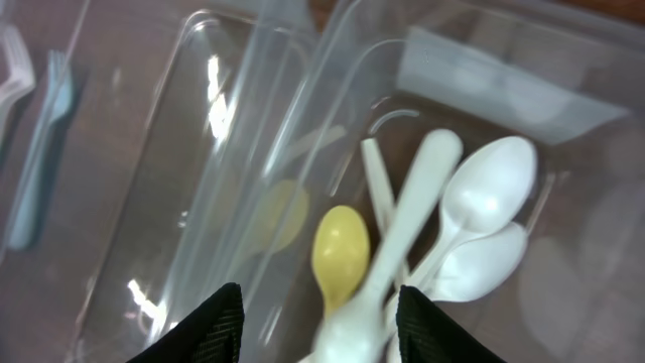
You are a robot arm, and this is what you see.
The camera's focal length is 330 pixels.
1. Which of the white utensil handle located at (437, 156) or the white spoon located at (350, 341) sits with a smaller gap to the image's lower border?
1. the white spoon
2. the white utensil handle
1
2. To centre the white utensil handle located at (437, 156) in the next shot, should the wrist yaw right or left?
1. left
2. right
2
